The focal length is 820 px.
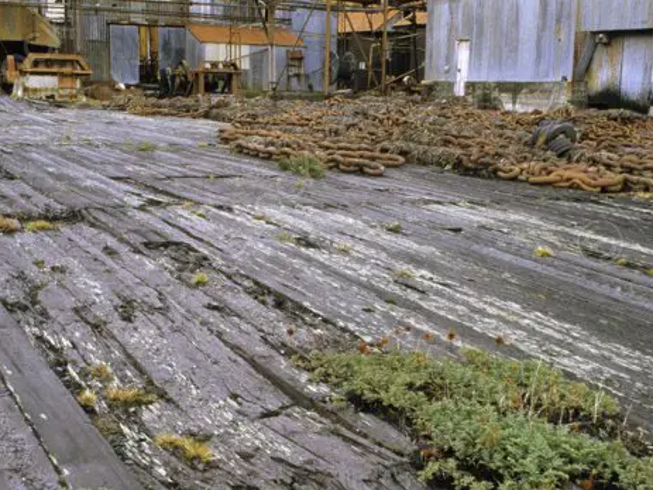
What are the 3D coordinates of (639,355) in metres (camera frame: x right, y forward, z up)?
(1.58, 4.10, -0.56)

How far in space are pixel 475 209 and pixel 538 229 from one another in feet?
3.11

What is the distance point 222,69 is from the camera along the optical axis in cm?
3005

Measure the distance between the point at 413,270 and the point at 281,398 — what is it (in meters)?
2.28

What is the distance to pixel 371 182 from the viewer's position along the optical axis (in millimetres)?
9273

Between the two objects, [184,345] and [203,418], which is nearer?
[203,418]

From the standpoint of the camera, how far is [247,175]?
30.6 ft

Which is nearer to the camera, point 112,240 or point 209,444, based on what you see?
point 209,444

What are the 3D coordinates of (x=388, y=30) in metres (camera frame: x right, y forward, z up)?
(2.48, 33.26, 8.49)

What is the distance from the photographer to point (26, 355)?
3731 millimetres

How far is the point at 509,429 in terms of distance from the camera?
10.1ft

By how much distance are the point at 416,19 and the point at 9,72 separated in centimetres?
1584

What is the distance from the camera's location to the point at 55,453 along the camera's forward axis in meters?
2.86

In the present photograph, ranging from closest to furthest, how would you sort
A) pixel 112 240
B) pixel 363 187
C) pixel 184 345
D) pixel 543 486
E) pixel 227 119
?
pixel 543 486
pixel 184 345
pixel 112 240
pixel 363 187
pixel 227 119

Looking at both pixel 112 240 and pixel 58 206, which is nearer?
pixel 112 240

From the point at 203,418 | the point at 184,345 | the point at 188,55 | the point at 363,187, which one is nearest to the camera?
the point at 203,418

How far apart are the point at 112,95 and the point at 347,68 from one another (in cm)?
1100

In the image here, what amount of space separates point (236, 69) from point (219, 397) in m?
27.4

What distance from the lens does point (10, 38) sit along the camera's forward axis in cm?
3069

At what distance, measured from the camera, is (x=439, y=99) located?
2367 cm

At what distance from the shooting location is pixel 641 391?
11.9ft

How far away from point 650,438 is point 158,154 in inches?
341

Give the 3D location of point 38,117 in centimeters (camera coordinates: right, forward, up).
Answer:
(-568, 1635, 248)
